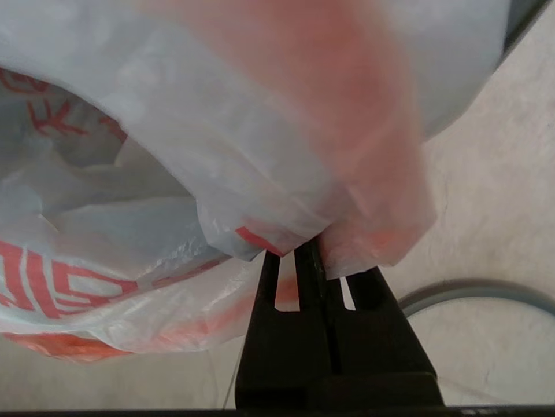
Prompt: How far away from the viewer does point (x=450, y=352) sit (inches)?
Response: approx. 14.2 inches

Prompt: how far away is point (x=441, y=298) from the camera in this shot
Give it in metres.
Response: approx. 0.356 metres

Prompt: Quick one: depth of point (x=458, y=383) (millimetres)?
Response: approx. 363 millimetres

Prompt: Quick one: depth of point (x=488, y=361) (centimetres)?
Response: approx. 35.6 centimetres

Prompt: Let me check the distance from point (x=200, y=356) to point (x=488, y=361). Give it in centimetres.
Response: approx. 29.4 centimetres

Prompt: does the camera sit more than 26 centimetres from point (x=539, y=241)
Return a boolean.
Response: true

